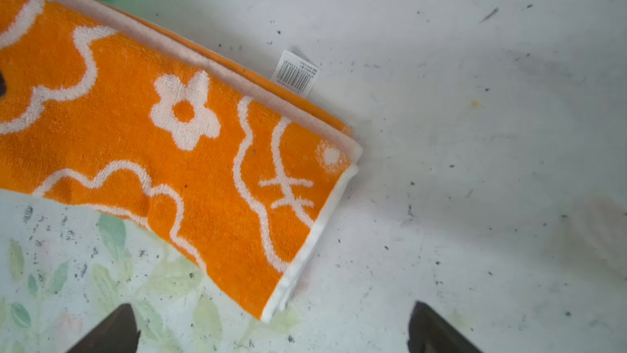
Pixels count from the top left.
State whether the barcode tag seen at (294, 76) lies to the right or left of the patterned towel seen at (132, 126) as seen in the image.
Answer:
Right.
fingertips short of the patterned towel seen at (132, 126) after moving the gripper 14 centimetres forward? True or false?
Answer:
False.
